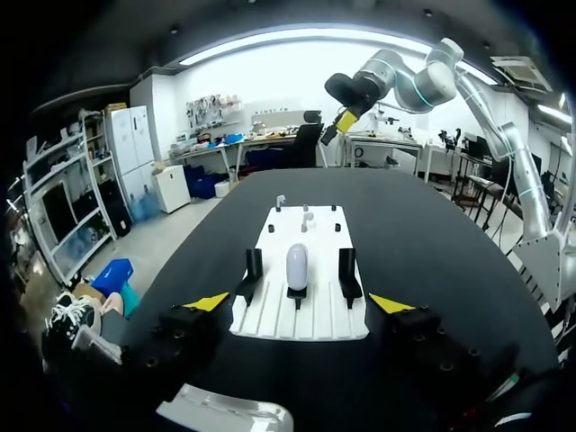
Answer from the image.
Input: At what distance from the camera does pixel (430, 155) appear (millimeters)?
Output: 2325
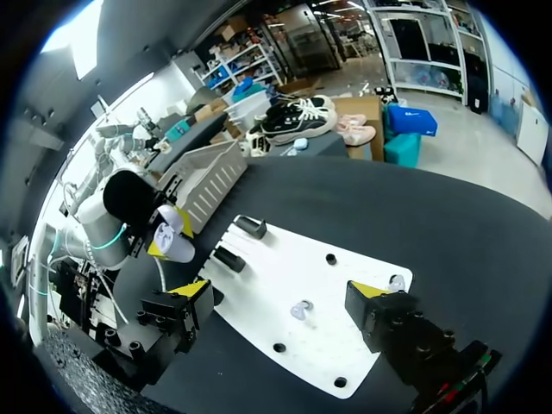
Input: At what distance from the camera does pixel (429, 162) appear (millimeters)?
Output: 1018
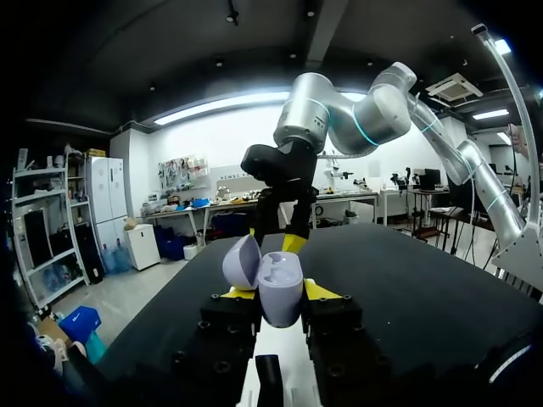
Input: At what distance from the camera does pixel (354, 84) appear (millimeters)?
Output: 2349
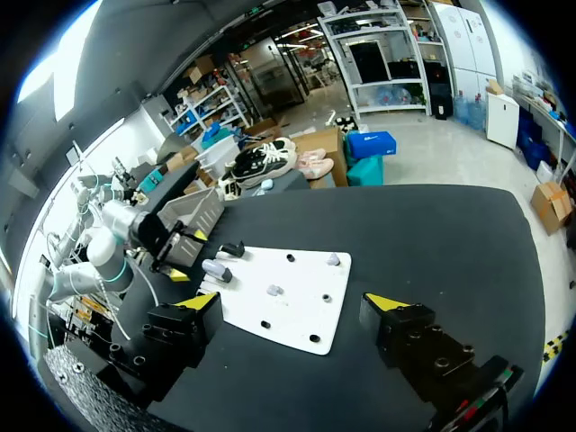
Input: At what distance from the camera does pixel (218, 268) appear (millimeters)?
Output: 315
